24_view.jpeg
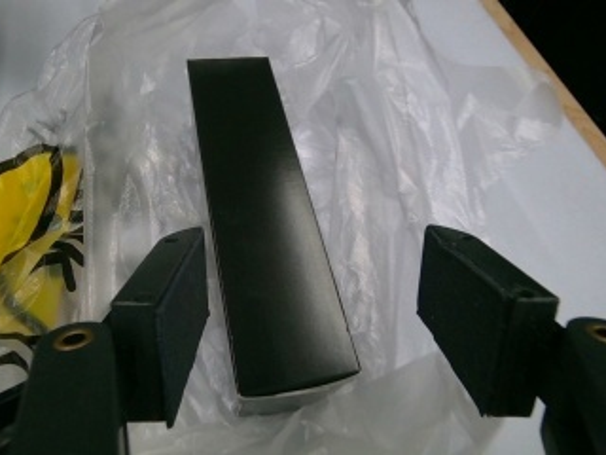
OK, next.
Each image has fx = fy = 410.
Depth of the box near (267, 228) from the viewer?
Close to 183 mm.
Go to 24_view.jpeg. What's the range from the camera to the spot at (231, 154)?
Somewhere near 200 mm.
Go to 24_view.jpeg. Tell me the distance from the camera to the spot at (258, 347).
Looks like 157 mm.
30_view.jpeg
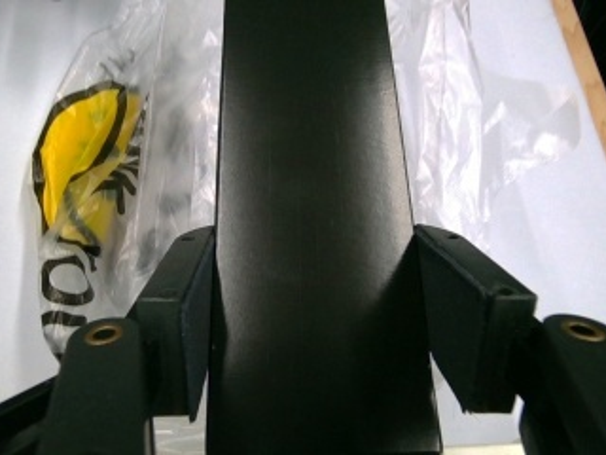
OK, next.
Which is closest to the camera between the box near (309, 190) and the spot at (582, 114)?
Closer: the box near (309, 190)
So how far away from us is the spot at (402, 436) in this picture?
Approximately 82 mm.
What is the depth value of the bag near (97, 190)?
I'd estimate 219 mm.
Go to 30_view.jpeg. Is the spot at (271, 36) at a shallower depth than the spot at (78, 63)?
Yes
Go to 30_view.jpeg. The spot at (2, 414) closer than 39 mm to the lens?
No
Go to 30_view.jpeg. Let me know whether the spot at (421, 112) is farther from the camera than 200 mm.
Yes
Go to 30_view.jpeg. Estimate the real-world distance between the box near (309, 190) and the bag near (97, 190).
Roughly 167 mm.
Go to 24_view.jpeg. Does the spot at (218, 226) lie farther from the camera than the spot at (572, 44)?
No
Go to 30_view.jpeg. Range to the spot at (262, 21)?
Its depth is about 122 mm.
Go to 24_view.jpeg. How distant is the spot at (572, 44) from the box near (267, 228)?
Estimated: 1682 mm.
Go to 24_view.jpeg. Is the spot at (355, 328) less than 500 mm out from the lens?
Yes
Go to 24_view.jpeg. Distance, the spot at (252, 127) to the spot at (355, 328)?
Around 115 mm.
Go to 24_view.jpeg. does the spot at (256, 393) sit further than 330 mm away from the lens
No
